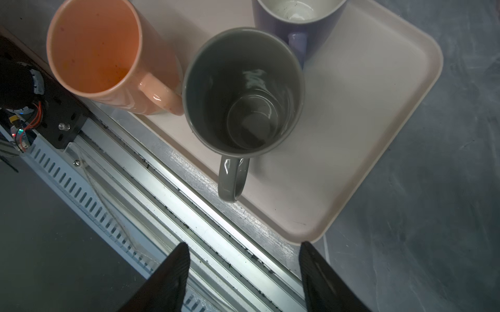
Q1. Tell me the sideways offset of the lavender cup at pixel (297, 28) relative to the end effector.
A: left: 1.8 inches B: right: 1.8 inches
A1. B: right: 1.8 inches

Q2. Along the approach direction, how far must the gripper still advance to reach the lavender cup at pixel (297, 28)?
A: 6.5 inches B: 2.6 inches C: 10.3 inches D: 4.1 inches
A2. D: 4.1 inches

Q3. How far is the lavender cup at pixel (297, 28) from the tool's pointing line, up or down, in the wrist camera image?
A: up: 4.2 inches B: down: 4.2 inches
A3. A: up: 4.2 inches

